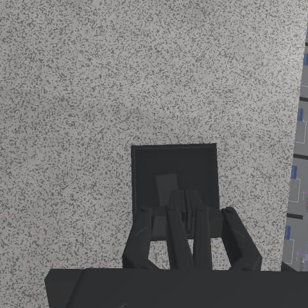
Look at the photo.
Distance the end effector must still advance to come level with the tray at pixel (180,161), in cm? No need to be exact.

19 cm.

